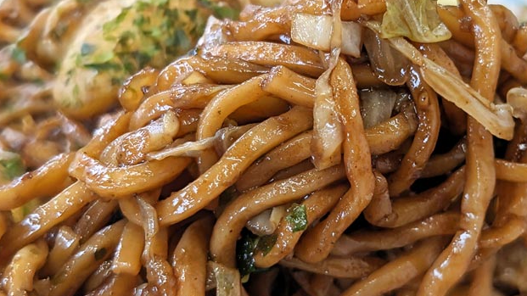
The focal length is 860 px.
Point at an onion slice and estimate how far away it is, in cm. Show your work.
Location: (456, 89)
Endpoints: (367, 21), (512, 133)
Apparent span = √((512 - 367)² + (133 - 21)²) = 183 px
Actual span ≈ 3.1 cm
Depth = focal length × actual span / apparent span = 860 × 3.1 / 183 = 14.6 cm
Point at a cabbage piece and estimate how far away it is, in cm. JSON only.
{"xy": [409, 8], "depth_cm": 14.7}
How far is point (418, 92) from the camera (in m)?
0.149
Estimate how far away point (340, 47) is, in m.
0.146
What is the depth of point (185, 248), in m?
0.151
